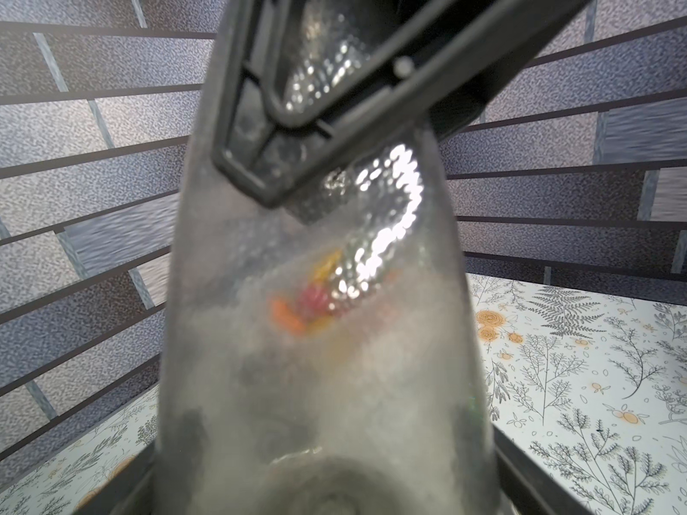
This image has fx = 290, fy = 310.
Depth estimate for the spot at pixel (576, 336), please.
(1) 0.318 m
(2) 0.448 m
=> 2
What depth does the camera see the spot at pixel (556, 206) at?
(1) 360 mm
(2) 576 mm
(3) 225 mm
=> 2
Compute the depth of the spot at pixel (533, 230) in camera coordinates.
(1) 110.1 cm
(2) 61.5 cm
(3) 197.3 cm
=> 2
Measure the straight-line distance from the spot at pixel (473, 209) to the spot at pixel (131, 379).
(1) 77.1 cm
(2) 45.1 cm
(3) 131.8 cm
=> 1
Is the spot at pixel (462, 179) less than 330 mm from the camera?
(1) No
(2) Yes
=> 1
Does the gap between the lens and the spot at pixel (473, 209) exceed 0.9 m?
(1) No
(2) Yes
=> 1
